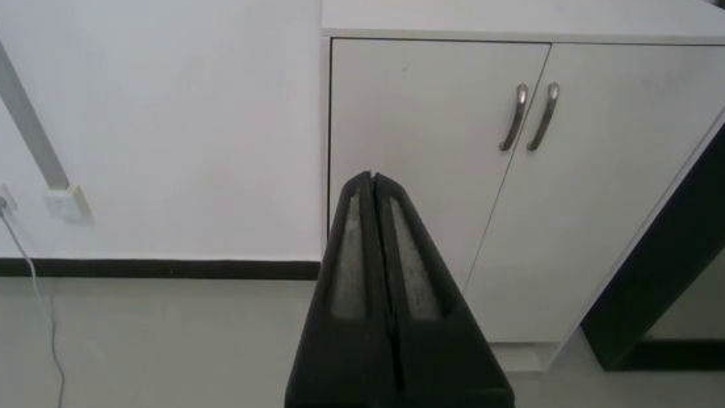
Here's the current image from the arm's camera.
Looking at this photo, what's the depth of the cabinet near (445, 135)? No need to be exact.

~51 centimeters

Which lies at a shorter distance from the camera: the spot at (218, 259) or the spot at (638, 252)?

the spot at (638, 252)

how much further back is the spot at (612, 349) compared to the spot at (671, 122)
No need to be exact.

~38 centimeters

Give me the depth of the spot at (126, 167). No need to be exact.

~82 centimeters

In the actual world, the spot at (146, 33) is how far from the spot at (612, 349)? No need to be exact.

~106 centimeters

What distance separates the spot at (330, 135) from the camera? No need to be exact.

~48 centimeters

